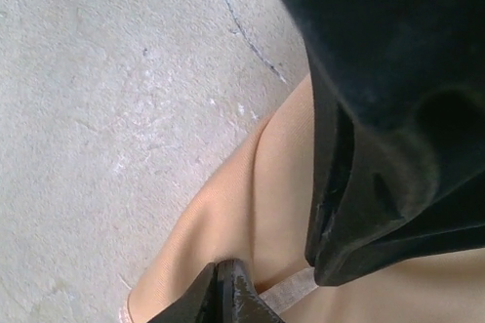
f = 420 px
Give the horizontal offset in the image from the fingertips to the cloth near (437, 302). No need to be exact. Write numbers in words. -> Right: seven centimetres.
